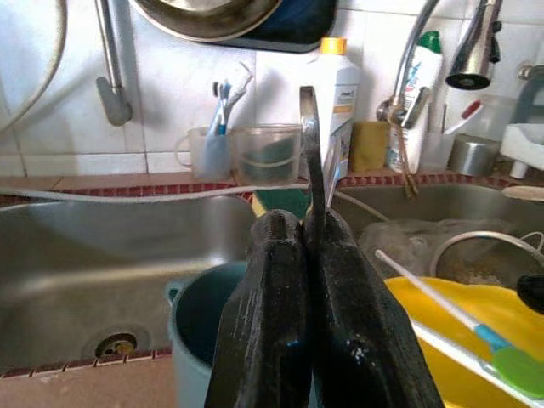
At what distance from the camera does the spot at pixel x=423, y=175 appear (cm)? 66 cm
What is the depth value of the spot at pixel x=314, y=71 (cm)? 53 cm
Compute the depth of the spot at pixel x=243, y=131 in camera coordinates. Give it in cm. 51 cm
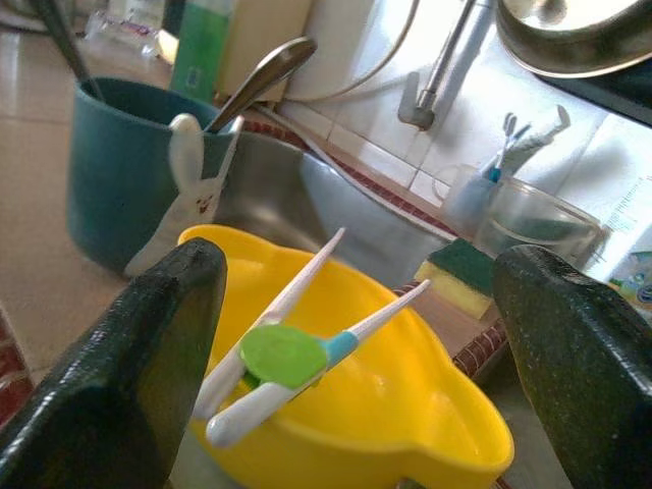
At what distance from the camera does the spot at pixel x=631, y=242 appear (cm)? 41 cm
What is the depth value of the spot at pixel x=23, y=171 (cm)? 30 cm
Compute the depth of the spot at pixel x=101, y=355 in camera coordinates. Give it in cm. 6 cm
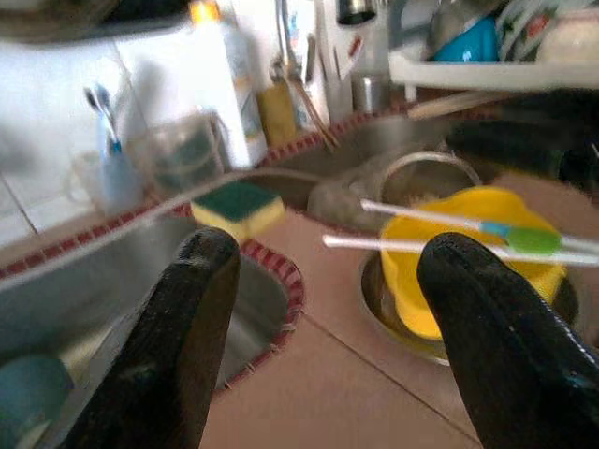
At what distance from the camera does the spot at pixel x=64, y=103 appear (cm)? 48 cm
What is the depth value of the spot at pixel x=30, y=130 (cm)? 47 cm
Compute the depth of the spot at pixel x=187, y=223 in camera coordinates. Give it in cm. 49 cm
